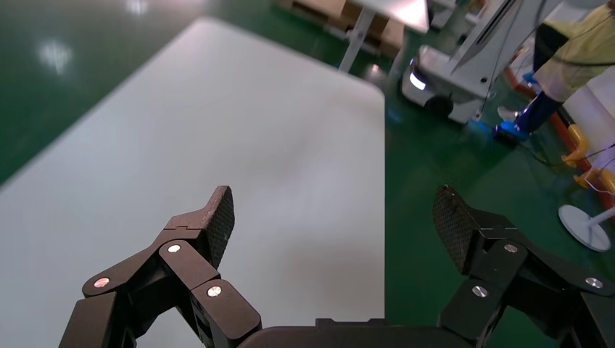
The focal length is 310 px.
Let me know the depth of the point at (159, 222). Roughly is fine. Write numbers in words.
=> three hundred fifty-nine millimetres
